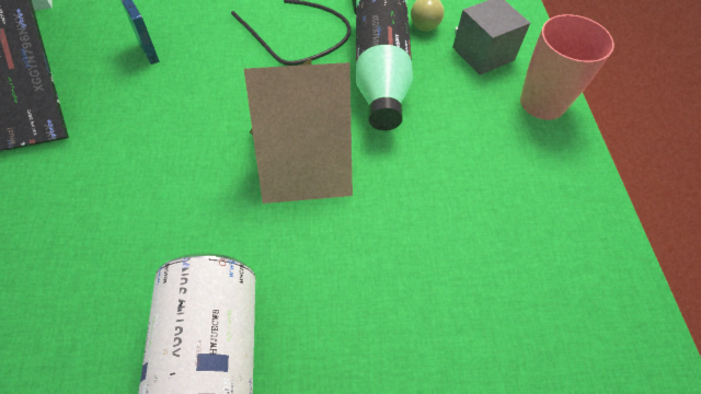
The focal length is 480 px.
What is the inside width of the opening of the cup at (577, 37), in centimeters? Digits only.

5.8

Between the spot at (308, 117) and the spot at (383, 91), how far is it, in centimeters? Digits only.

8.8

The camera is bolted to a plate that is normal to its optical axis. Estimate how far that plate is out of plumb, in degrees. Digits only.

58

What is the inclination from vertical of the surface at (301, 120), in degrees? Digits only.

26

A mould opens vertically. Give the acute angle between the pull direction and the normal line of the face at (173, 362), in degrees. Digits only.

12

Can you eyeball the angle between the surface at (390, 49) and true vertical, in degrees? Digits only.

83

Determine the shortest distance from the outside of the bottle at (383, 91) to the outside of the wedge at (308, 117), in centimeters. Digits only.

2.4

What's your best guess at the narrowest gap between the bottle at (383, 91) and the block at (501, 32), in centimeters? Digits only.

5.1

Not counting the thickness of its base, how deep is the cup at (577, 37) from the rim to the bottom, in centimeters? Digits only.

7.3

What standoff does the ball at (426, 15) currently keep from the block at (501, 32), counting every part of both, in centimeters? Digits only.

2.4

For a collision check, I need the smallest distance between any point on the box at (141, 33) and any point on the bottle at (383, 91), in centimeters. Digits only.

19.8

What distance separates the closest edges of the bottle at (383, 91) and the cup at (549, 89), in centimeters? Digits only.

10.7

